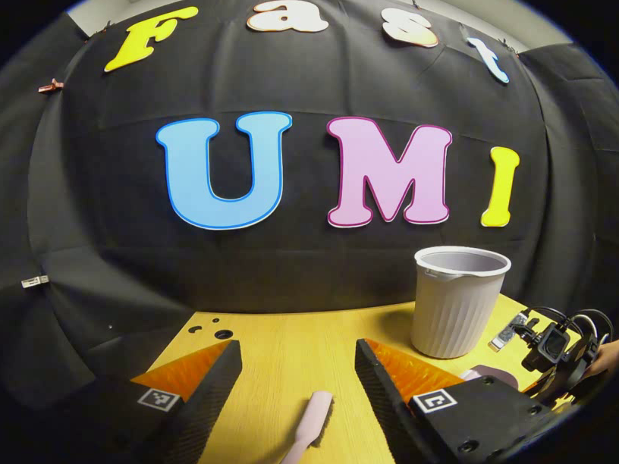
farther from camera: the bin near (458, 301) than the spot at pixel (218, 57)?
A: Yes B: No
Answer: B
i need the depth for the spot at pixel (199, 89)
A: 67 millimeters B: 506 millimeters C: 258 millimeters D: 131 millimeters
Answer: B
Given 400 millimeters, is the spot at pixel (400, 109) nearer the camera than that?
A: Yes B: No
Answer: B
Let me know the depth of the spot at pixel (400, 318).
A: 444 millimeters B: 689 millimeters
Answer: B
